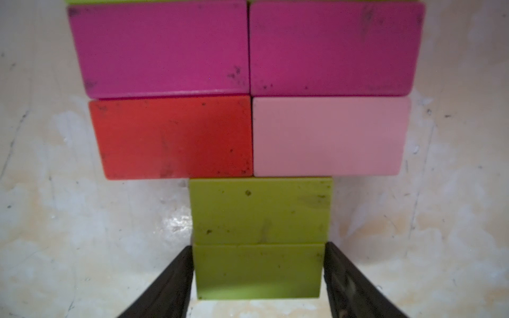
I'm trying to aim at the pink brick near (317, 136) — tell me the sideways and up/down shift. 2.4 centimetres right / 6.3 centimetres up.
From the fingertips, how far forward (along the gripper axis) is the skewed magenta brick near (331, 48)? 1.0 centimetres.
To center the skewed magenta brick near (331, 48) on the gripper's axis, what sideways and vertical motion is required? 2.6 centimetres right / 9.2 centimetres up.
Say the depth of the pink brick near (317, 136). 7.1 centimetres.
